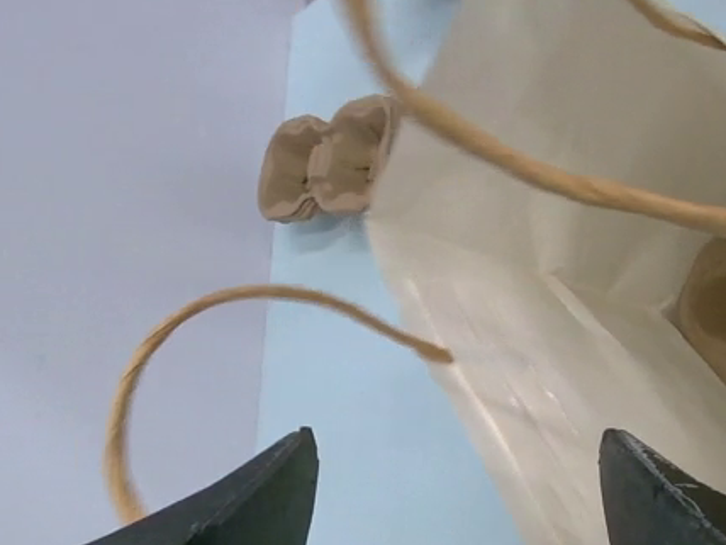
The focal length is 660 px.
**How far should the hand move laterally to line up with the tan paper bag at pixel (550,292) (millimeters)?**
43 mm right, approximately.

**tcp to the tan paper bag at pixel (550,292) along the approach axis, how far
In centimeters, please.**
About 14.3 cm, forward only.

